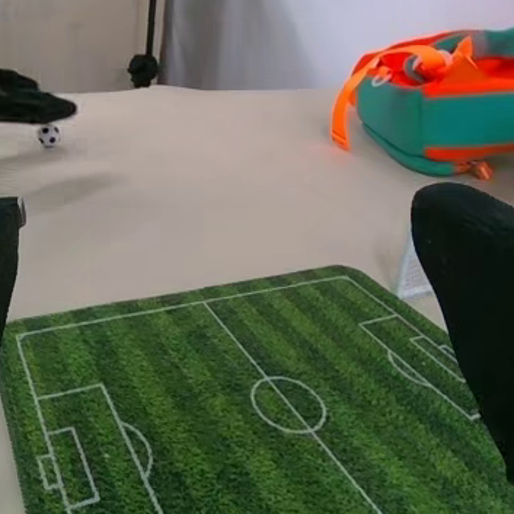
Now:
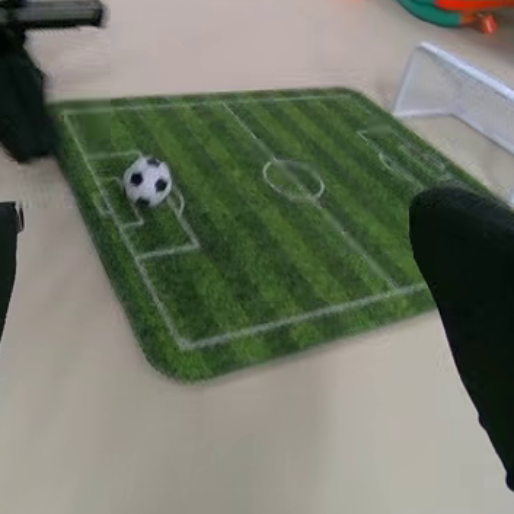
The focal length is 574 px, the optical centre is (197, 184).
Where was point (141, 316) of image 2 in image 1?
out of view
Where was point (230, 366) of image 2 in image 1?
out of view
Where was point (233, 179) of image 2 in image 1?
[215, 412]
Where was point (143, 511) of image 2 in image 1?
out of view
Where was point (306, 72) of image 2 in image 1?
[296, 250]
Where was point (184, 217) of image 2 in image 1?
[151, 483]
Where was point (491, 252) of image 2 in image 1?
on the gripper
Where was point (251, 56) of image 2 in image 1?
[235, 236]
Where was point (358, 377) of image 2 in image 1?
out of view
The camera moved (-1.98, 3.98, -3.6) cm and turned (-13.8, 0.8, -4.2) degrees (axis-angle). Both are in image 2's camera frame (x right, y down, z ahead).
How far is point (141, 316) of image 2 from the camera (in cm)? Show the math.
Match in image 1: out of view, so can't triangulate
Depth ~ 21.3 cm
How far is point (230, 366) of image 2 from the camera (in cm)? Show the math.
Match in image 1: out of view, so can't triangulate
Depth ~ 20.0 cm
